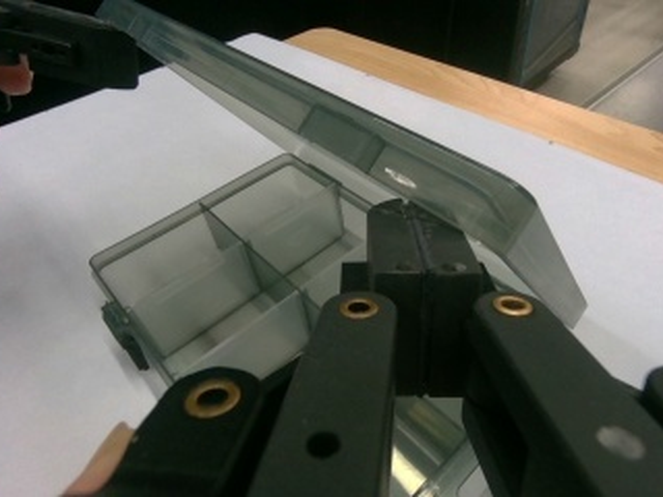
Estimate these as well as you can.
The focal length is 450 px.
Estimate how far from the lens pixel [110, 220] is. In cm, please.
33 cm
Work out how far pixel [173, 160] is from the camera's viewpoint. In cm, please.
38 cm
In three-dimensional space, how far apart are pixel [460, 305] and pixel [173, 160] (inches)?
14 in
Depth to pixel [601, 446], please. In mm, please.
45 mm
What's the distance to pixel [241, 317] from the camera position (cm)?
25 cm
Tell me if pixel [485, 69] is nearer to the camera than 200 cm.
yes
